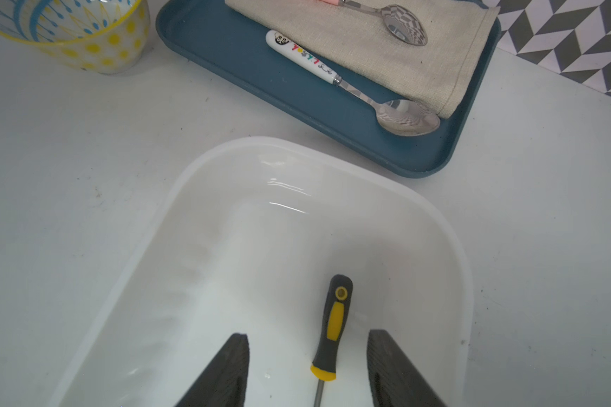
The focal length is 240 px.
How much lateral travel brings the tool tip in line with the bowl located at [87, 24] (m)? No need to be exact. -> It's 0.21 m left.
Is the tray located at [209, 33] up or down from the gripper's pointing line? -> Move up.
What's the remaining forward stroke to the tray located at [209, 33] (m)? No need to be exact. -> Close to 0.22 m.
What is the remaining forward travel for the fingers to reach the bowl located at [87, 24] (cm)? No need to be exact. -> Looks like 22 cm.
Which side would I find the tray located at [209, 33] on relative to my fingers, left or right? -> That's left.
